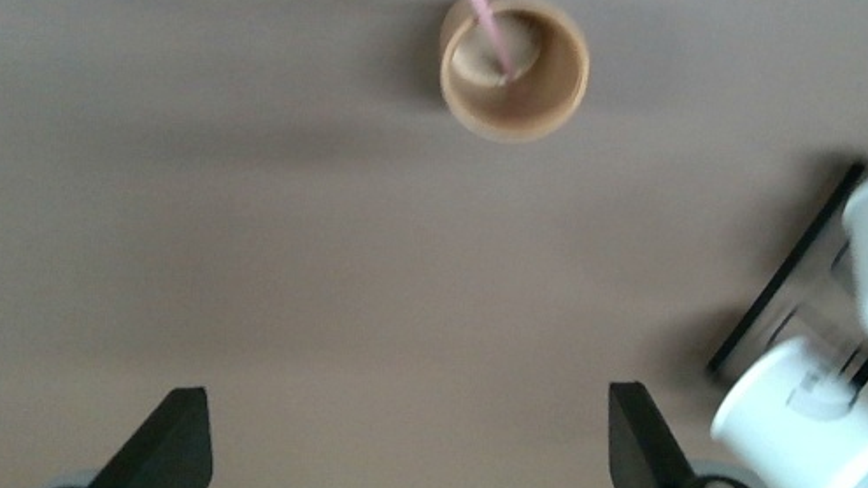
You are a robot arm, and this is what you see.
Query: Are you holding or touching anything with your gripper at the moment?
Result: No, the gripper's fingers are open and there is nothing between them.
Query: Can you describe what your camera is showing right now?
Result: A blurry view of a plain greyish-brown surface shows a tan cup with a pink stick-like item in it near the top, white cups by a black rack on the right, and two dark gripper fingers at the bottom.
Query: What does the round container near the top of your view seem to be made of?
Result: It looks like wood or bamboo, though the image is too blurry to be certain.
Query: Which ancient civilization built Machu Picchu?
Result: Machu Picchu was built by the Inca in the 15th century.
Query: What would it take, sideways and vertically, for the arm to point at the brown cup at (521, 74), in centimeters? A rough figure will do.
Result: Right: 6cm and up: 7cm
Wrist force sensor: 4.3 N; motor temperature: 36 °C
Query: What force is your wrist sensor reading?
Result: 4.3 N.
Query: The brown cup at (521, 74): still ahead of the fingertips after they advance 70cm in the direction they face? Answer yes or no.
Result: No
